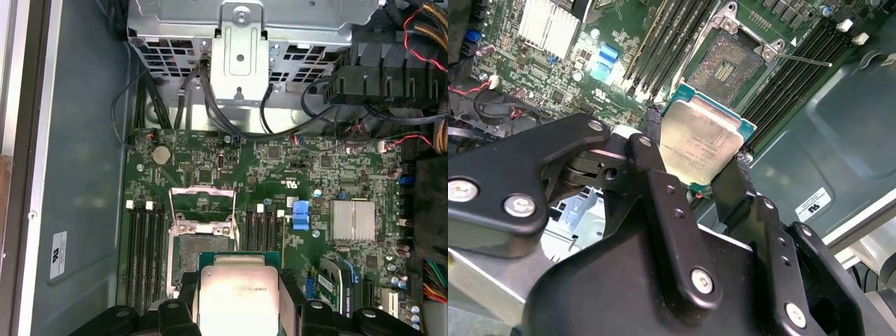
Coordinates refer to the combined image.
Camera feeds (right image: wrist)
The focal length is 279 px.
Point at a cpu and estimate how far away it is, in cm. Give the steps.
Location: (704, 137)
Opposite edges: (662, 117), (729, 159)
Size in the image = sqrt((729 - 662)**2 + (159 - 117)**2) = 79 px
Real size ~ 4.2 cm
Depth = focal length * real size / size in the image = 279 * 4.2 / 79 = 14.8 cm
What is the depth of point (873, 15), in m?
0.236
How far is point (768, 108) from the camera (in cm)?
28.5
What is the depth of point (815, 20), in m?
0.241
